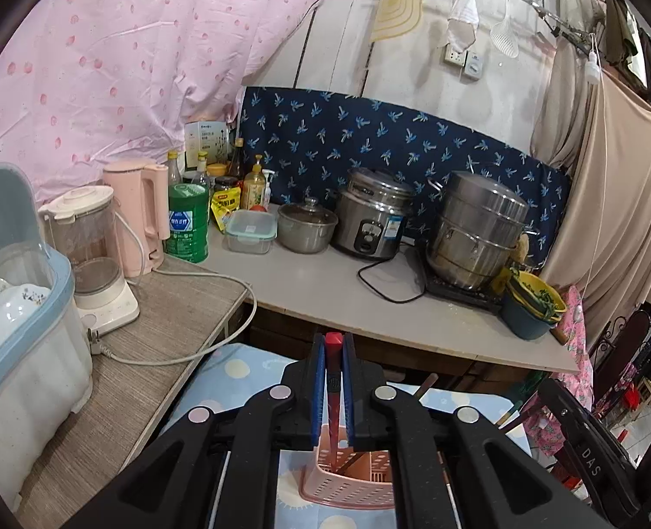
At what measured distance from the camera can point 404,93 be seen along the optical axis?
90.5 centimetres

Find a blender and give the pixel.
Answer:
[94,259]

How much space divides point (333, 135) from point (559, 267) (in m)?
1.11

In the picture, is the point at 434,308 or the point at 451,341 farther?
the point at 434,308

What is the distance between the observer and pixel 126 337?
358 mm

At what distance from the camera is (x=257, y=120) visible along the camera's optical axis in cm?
97.2

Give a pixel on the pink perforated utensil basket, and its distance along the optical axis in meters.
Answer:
[348, 484], 0.206 meters

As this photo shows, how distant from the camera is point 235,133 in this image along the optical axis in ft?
3.33

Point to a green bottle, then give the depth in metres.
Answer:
(187, 224), 0.572 metres

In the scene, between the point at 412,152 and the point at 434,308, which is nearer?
the point at 434,308

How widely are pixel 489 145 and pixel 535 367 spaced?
0.81 m

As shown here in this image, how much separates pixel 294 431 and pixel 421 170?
1037 mm

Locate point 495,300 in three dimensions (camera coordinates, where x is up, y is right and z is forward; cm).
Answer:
(-11.5, 55.0, 73.4)

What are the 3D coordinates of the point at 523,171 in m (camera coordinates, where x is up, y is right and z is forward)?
(0.394, 0.822, 0.837)

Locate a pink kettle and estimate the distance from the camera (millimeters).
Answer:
(140, 220), 451 millimeters

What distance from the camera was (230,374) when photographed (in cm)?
43.3

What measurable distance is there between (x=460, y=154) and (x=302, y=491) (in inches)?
43.43

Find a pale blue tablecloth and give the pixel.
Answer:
[229, 380]

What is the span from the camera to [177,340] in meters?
0.39

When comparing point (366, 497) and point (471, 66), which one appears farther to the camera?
point (471, 66)

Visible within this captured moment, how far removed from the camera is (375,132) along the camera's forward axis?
90.7 cm

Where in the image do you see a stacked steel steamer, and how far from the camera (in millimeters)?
(478,233), 647 millimeters

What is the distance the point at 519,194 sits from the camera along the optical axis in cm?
87.9
